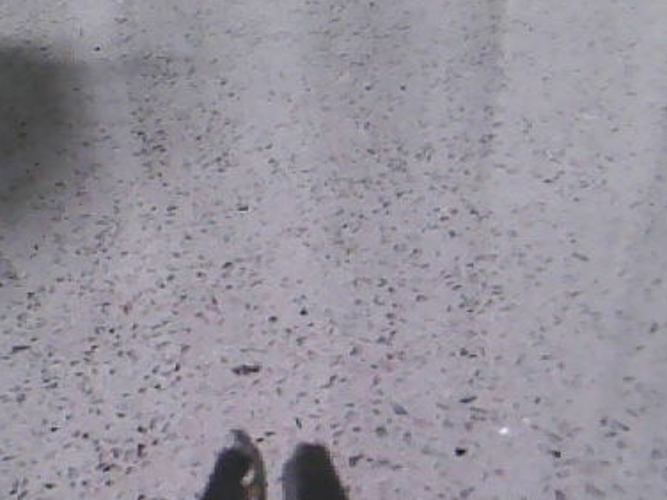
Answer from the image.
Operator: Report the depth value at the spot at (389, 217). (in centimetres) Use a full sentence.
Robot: The distance from the camera to the spot at (389, 217) is 23.7 cm.
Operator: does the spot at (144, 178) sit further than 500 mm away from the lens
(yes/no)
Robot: No.
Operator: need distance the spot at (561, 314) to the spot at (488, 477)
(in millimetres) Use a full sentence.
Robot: The Euclidean distance from the spot at (561, 314) to the spot at (488, 477) measures 51 mm.
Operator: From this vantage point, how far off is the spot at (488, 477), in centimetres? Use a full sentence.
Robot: The camera is separated from the spot at (488, 477) by 16.6 cm.
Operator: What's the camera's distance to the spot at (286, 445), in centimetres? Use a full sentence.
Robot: The camera is separated from the spot at (286, 445) by 17.3 cm.
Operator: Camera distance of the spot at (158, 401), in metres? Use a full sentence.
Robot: The spot at (158, 401) appears at a camera distance of 0.184 m.
